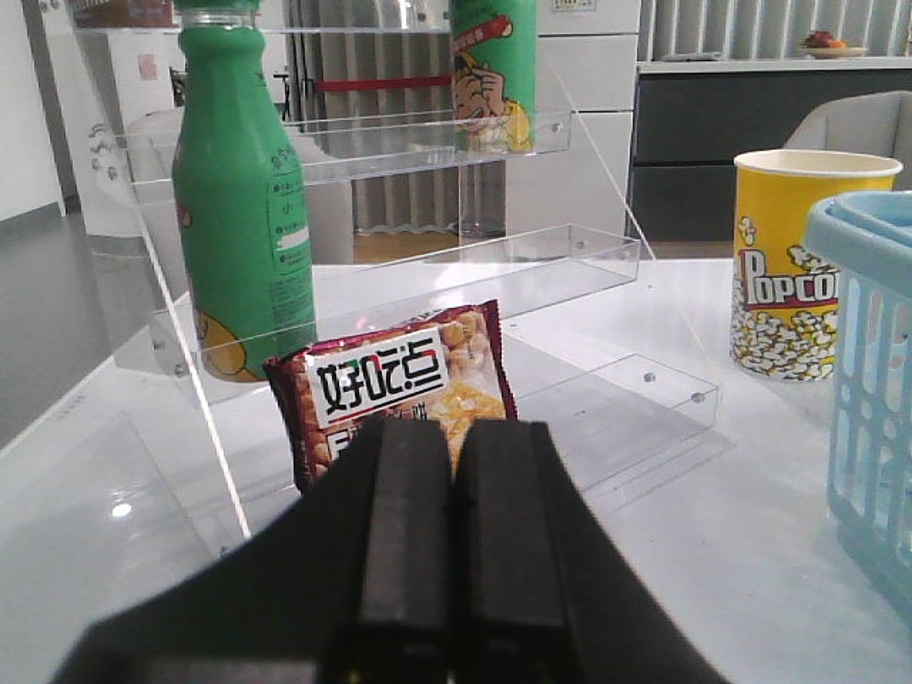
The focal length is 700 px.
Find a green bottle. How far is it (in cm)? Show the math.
Position in the image: (238, 181)
Opposite edges: (176, 196), (300, 179)
Span in the image = sqrt((300 - 176)^2 + (196 - 179)^2) = 125 px
True span ≈ 6.2 cm
Depth = focal length * true span / span in the image = 700 * 6.2 / 125 = 34.7 cm
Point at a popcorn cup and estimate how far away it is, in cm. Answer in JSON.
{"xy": [784, 292], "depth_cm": 56.0}
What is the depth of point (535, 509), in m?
0.09
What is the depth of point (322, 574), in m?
0.07
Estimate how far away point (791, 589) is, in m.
0.37
